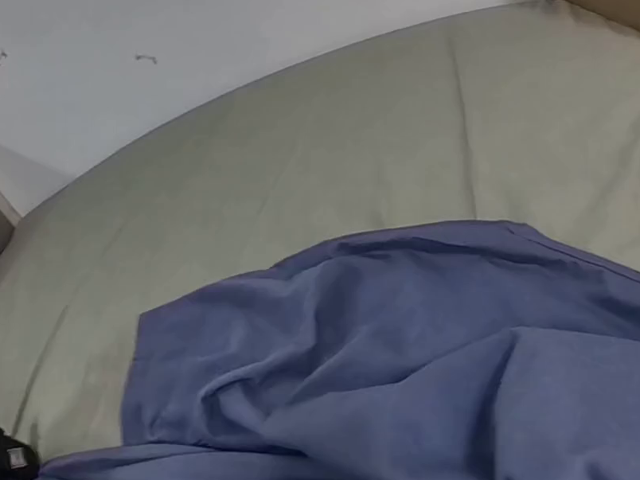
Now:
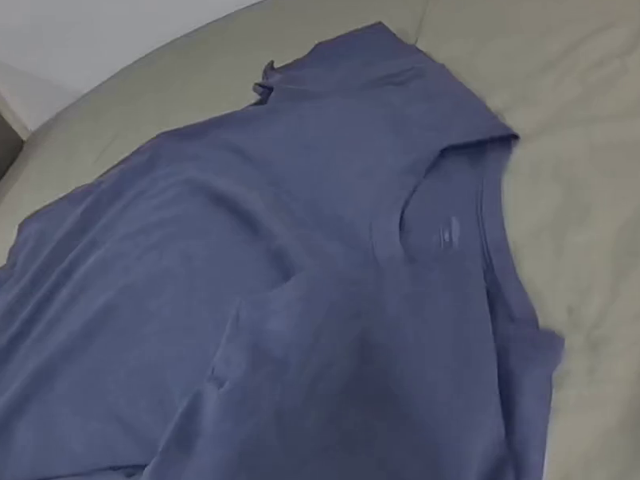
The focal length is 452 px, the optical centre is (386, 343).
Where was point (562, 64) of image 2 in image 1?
[635, 148]
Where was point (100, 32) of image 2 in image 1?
[92, 111]
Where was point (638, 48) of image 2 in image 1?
out of view
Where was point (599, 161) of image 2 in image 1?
out of view
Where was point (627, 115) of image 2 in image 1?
out of view
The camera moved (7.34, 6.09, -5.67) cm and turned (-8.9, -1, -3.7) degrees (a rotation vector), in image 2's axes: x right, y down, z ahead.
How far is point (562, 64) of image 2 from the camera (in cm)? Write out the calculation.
Match in image 1: (635, 148)
Lens distortion: too large to triangulate
Depth ≈ 37.4 cm
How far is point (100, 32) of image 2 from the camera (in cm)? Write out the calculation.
Match in image 1: (92, 111)
Lens distortion: too large to triangulate
Depth ≈ 81.3 cm
